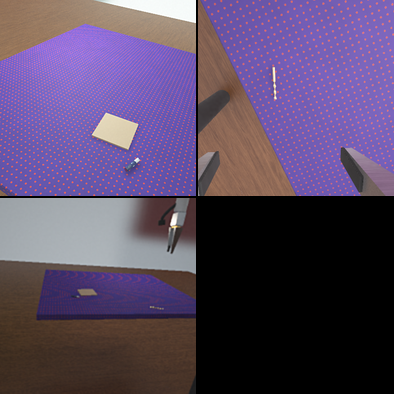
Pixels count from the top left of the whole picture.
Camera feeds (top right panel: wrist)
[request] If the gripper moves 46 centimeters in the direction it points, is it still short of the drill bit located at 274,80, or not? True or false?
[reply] false
